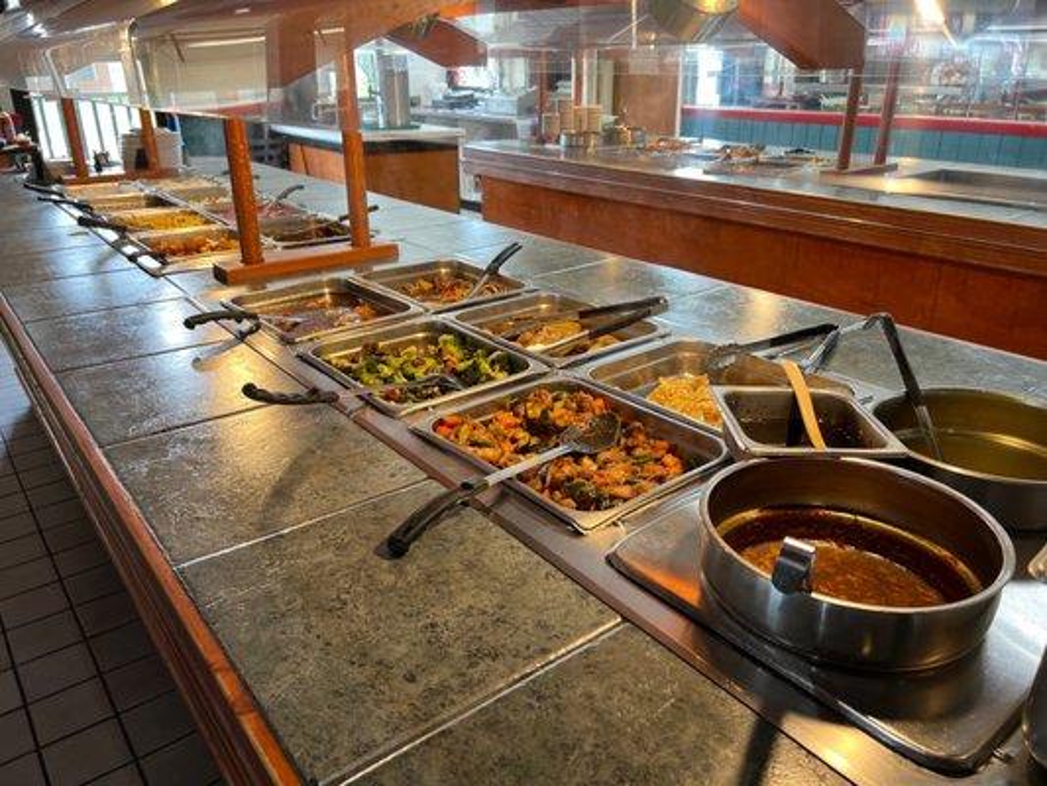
depth order the metal serving pan at (621, 405) vs the large stainless steel pot at (837, 616) - farther: metal serving pan
sensor-to-pixel (635, 370) distance (feet): 5
3D distance between pixel (34, 639) and the large stainless steel pot at (837, 616) (feet): 5
front-most of pixel (382, 340), pixel (492, 488): pixel (492, 488)
sensor-to-pixel (34, 639) distance (feet): 6
